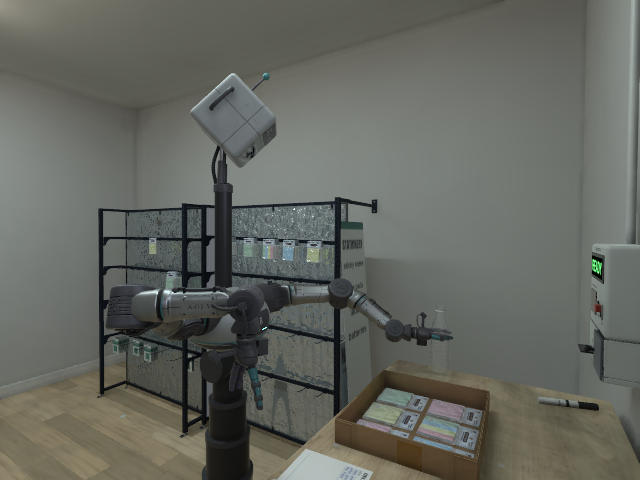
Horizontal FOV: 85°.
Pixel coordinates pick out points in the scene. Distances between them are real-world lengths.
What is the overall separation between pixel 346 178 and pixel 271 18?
106.1 centimetres

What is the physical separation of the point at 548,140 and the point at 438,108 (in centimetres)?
61.4

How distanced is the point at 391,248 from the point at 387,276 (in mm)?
184

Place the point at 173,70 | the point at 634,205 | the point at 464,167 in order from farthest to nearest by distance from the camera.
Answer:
the point at 173,70 → the point at 464,167 → the point at 634,205

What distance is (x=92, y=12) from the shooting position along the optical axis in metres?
2.024

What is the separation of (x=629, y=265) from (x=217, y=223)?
980 millimetres

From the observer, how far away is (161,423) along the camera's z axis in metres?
2.438

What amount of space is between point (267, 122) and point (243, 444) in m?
0.948

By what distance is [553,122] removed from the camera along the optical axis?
1.794m

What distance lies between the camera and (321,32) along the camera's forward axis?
87.15 inches

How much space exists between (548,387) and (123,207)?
3.822m

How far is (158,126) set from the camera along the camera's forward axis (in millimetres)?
3498

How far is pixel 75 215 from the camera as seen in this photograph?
3.214 metres

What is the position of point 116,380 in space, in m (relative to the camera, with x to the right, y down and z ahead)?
(-1.826, 1.261, 3.140)

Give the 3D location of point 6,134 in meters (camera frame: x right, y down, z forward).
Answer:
(-2.496, -0.840, 2.786)

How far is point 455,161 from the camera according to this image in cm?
204.4

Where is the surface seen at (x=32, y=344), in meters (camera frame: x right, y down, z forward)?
(-2.425, 0.881, 2.952)

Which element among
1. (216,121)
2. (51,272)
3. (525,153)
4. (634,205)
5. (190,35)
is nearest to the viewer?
(634,205)

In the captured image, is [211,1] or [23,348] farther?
[23,348]

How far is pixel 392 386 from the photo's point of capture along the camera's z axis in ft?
3.300

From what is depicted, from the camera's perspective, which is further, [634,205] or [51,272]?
[51,272]

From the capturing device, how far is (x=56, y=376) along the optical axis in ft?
10.146

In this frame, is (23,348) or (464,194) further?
(23,348)
